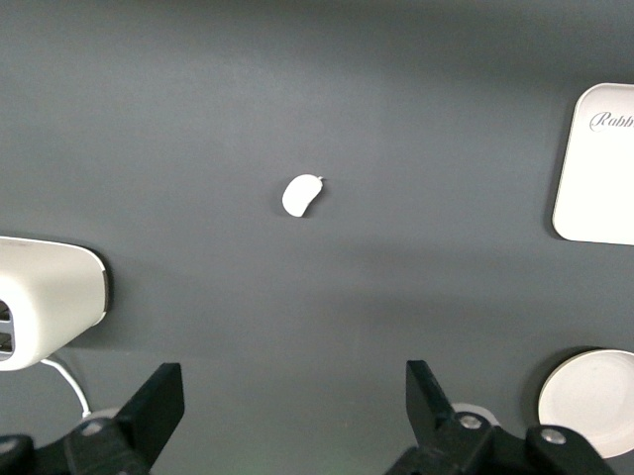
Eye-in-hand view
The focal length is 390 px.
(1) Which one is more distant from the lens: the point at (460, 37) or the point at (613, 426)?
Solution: The point at (613, 426) is farther.
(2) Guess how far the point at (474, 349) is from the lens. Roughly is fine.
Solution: 622 millimeters from the camera.
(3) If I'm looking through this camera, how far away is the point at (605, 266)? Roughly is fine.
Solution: 585 millimeters from the camera.
